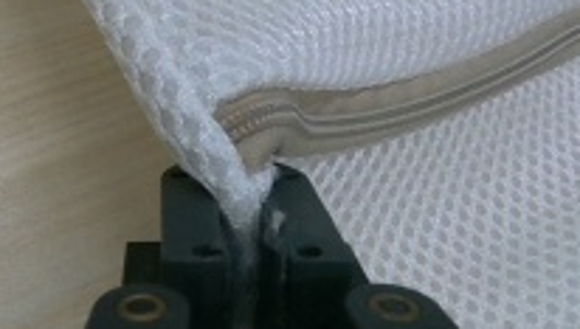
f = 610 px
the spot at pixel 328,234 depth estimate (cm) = 8.5
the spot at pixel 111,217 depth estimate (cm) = 12.6
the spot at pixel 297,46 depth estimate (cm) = 13.8
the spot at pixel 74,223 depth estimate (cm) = 12.2
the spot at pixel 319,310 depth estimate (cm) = 8.0
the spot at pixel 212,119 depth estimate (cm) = 9.5
